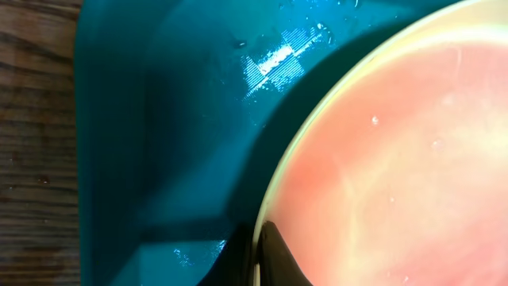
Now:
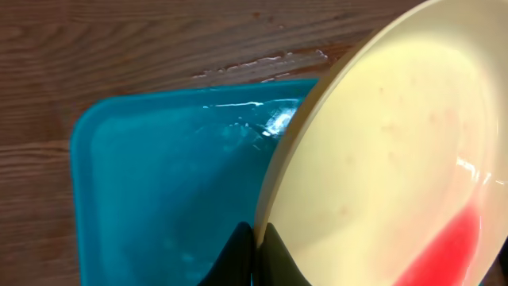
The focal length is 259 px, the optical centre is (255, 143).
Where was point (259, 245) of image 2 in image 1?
on the gripper
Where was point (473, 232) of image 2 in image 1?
out of view
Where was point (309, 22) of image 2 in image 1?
out of view
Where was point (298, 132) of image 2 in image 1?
moved
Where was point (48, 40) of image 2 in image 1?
out of view
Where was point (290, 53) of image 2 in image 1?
out of view
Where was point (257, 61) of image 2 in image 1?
out of view
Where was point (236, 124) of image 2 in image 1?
out of view
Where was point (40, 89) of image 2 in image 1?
out of view
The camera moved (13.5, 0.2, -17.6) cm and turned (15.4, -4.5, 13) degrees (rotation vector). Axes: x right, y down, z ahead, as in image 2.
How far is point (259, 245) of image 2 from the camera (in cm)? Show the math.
Match in image 1: it moves with the camera, so can't triangulate
Depth by eye ≈ 7.8 cm
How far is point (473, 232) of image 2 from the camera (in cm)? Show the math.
Match in image 1: out of view, so can't triangulate
Depth by eye ≈ 15.1 cm
